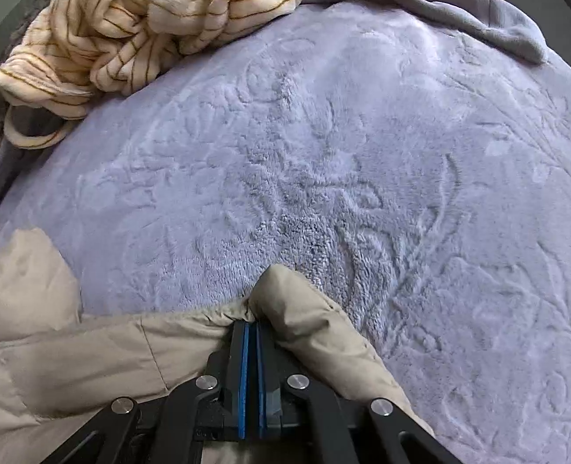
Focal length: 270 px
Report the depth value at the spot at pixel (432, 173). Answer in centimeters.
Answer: approximately 11.6 centimeters
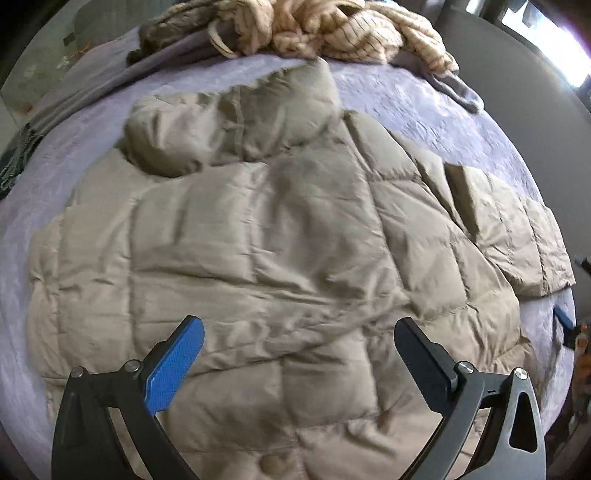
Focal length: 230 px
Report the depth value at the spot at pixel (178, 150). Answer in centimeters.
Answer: approximately 16.4 centimeters
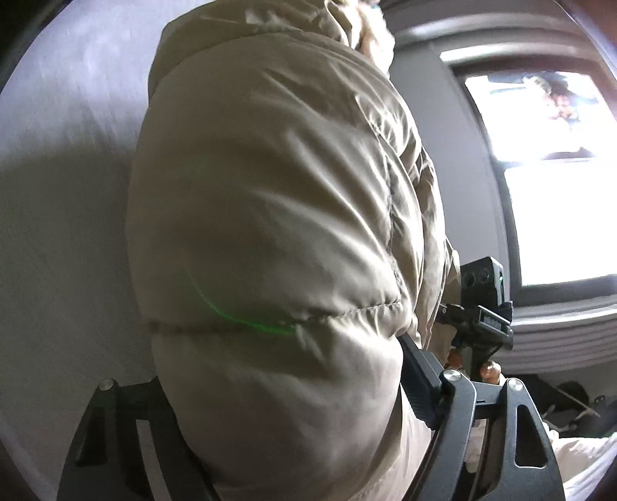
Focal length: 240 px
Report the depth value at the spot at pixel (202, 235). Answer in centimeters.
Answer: approximately 5.6 centimeters
